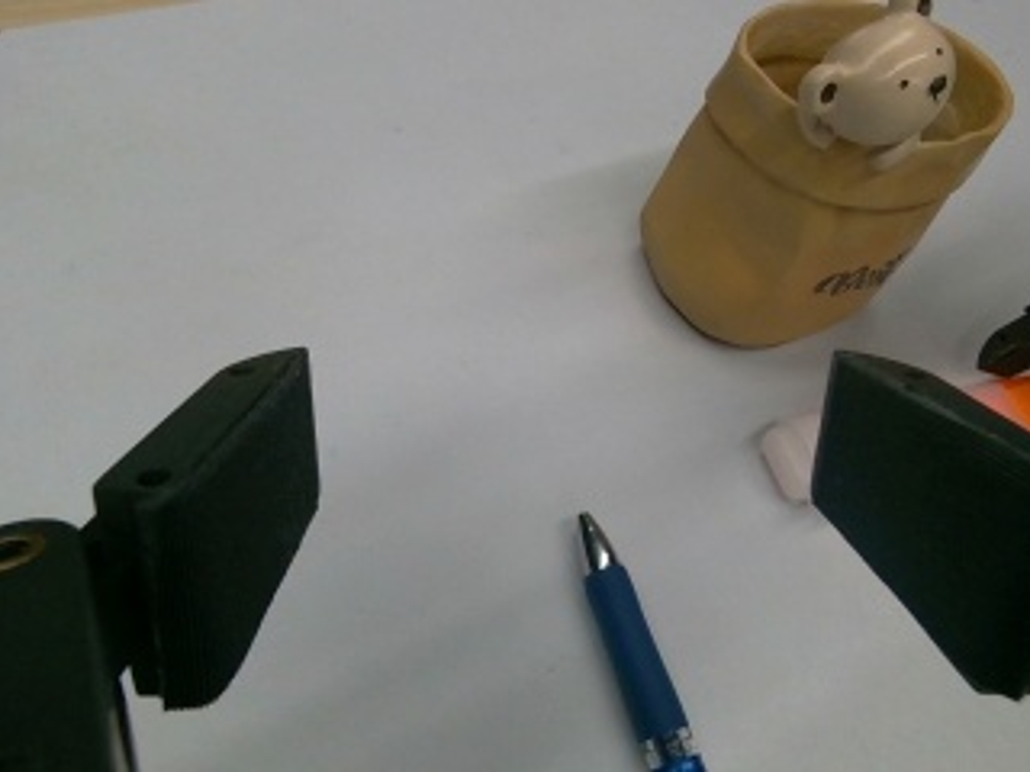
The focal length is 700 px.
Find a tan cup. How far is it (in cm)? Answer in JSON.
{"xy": [780, 229], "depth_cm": 18.8}
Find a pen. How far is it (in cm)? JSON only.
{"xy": [632, 651], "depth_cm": 16.1}
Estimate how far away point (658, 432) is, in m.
0.206
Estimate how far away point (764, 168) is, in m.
0.181
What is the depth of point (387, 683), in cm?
15.9
